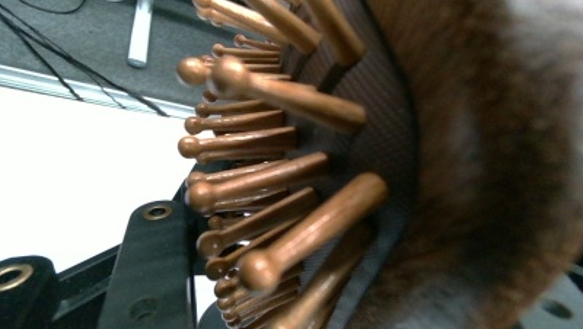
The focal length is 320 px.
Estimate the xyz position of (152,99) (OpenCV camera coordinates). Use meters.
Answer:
(-0.543, -0.252, 1.215)

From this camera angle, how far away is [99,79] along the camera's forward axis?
113.9 centimetres

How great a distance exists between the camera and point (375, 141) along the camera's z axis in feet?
0.20

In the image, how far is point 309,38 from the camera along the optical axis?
75 mm

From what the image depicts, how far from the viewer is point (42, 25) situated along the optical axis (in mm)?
1147

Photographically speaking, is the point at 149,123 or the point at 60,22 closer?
the point at 149,123

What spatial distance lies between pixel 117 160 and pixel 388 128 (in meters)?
0.34

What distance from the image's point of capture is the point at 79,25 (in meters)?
1.23

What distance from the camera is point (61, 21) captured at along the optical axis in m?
1.20

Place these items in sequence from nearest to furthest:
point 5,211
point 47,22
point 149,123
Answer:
point 5,211 → point 149,123 → point 47,22

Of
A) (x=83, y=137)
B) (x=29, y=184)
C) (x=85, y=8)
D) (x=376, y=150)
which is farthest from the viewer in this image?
(x=85, y=8)

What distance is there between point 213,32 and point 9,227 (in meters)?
1.62

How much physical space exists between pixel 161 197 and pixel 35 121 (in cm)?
15.0

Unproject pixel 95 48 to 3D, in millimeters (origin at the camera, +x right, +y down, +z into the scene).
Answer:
(-765, -452, 1205)

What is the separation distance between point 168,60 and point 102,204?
49.09 inches

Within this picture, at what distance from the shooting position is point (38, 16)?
1158 millimetres

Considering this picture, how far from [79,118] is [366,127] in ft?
1.25

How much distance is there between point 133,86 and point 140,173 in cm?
103.0

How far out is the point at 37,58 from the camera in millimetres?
1058

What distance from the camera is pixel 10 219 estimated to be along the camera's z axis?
0.25 meters

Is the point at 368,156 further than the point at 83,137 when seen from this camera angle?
No

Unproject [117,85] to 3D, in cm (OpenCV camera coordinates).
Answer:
(-65.4, -29.8, 116.4)

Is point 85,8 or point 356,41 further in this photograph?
point 85,8
